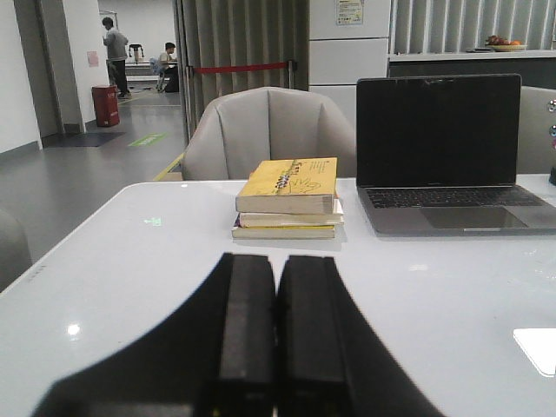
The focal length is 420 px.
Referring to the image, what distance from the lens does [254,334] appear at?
83 millimetres

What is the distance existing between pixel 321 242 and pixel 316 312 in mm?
533

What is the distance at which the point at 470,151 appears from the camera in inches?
31.76

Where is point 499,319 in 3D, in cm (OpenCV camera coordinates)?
(22.5, 13.2, 43.6)

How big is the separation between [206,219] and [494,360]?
1.541ft

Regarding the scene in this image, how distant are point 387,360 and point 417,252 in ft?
1.752

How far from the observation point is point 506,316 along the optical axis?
17.29 inches

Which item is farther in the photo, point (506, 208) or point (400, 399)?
point (506, 208)

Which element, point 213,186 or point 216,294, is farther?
point 213,186

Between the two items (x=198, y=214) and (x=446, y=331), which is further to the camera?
(x=198, y=214)

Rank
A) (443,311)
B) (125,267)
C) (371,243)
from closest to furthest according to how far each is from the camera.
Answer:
(443,311) < (125,267) < (371,243)

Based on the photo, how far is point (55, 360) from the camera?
0.399 metres

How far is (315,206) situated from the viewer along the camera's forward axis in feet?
2.028

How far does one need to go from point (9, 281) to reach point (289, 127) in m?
0.747

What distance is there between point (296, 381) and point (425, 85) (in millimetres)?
801

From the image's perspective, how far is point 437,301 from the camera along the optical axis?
46.8cm

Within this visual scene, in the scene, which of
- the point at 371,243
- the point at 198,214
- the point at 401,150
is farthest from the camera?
the point at 401,150

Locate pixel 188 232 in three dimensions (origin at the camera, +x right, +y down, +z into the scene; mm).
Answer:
(-142, 68, 668)

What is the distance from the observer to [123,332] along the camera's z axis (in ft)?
1.424

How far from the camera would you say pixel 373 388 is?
0.070 meters

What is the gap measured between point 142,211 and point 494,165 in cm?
65.8

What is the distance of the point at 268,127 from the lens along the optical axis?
1.197m

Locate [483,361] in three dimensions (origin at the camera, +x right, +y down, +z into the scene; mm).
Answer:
(181, 152, 379)
